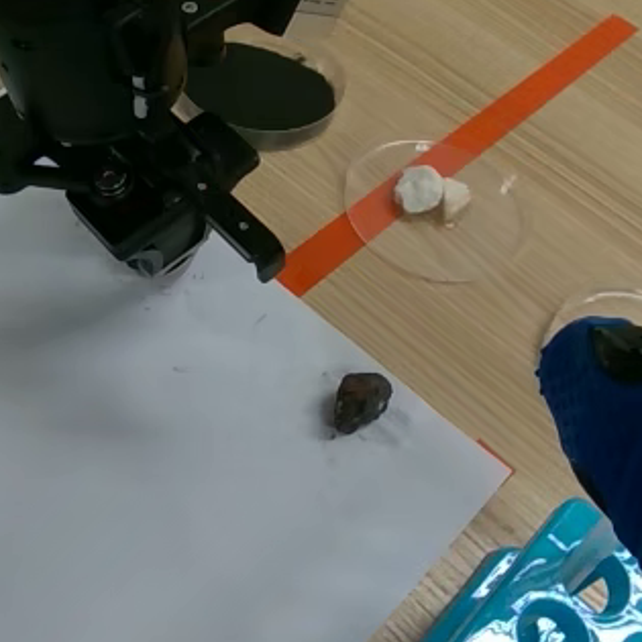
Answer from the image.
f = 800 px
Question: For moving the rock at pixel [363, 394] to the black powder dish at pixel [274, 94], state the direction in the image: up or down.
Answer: Up.

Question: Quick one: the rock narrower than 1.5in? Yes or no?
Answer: Yes.

